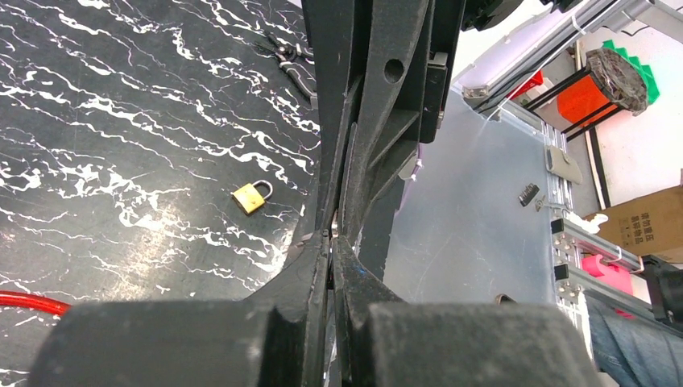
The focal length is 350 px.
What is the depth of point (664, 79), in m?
2.183
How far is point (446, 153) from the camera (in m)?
0.719
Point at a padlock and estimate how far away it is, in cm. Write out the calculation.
Location: (247, 197)
Opposite edges: (247, 183), (262, 205)
Apparent size = √((262 − 247)² + (205 − 183)²) = 27 px
Actual size ≈ 3.7 cm
Distance = focal length × actual size / apparent size = 350 × 3.7 / 27 = 48.0 cm
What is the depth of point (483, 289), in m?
0.619
